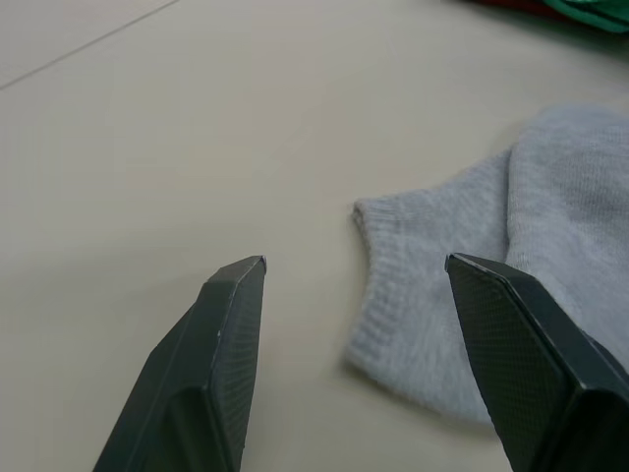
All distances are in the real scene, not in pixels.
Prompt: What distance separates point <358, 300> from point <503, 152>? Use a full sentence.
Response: Point <503, 152> lies at a distance from point <358, 300> of about 11.9 centimetres.

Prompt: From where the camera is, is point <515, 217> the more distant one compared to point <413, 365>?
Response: Yes.

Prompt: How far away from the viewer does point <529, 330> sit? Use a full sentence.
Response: Relative to the camera, point <529, 330> sits at a depth of 6.3 centimetres.

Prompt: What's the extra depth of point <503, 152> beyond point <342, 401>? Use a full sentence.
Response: Relative to point <342, 401>, point <503, 152> is further back by 8.3 centimetres.

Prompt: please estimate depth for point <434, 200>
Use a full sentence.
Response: Point <434, 200> sits 16.9 centimetres from the camera.

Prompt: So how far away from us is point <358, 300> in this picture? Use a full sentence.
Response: Point <358, 300> sits 13.4 centimetres from the camera.

